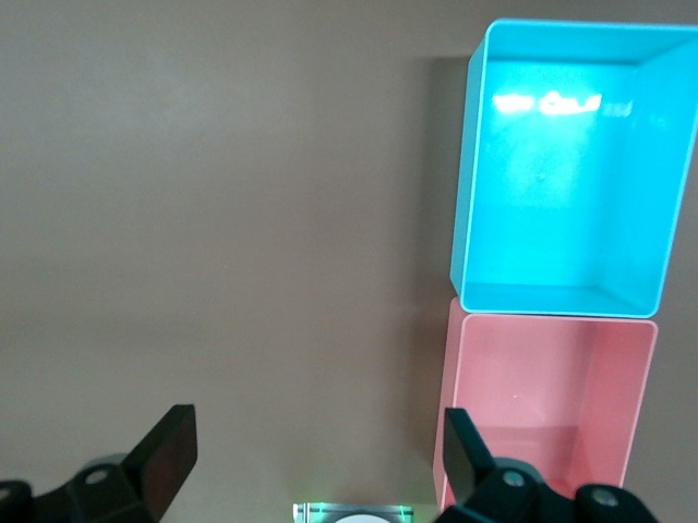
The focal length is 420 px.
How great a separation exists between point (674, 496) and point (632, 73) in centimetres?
65.7

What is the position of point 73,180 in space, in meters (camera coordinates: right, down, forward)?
(-0.377, -0.113, 0.567)

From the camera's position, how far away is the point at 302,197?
573 millimetres

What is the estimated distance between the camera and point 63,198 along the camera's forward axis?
57.3 cm

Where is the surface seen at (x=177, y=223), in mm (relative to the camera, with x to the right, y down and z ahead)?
(-241, -54, 580)

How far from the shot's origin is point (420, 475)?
2.197 ft

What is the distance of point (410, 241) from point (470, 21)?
0.947 ft

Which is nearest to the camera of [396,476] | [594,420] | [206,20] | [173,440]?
[173,440]

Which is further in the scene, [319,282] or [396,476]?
[396,476]

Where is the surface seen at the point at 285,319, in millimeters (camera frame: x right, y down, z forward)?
(-96, 82, 611)

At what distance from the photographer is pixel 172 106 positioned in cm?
54.7

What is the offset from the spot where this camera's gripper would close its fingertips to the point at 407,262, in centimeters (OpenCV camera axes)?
(8.9, -6.1, 42.9)

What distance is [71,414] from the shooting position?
645mm

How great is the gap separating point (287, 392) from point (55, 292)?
36.6 centimetres

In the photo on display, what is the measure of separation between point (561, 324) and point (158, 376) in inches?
23.66

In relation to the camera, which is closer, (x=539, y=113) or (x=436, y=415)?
(x=539, y=113)

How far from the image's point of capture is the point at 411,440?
25.81 inches

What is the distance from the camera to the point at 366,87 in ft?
1.779

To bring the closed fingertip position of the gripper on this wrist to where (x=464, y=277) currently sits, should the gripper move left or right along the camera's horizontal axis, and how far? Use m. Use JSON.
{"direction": "right", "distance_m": 0.144}

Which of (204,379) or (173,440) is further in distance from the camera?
(204,379)

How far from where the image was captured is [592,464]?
0.614m

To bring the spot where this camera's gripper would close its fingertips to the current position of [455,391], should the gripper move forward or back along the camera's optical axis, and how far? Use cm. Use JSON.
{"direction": "forward", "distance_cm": 36.8}

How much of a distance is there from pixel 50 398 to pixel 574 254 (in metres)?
0.806

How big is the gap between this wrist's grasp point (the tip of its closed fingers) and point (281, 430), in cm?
53.7

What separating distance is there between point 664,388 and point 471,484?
2.284ft

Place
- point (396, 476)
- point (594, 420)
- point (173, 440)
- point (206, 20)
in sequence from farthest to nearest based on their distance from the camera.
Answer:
point (396, 476) → point (594, 420) → point (206, 20) → point (173, 440)

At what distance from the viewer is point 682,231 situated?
58.2cm
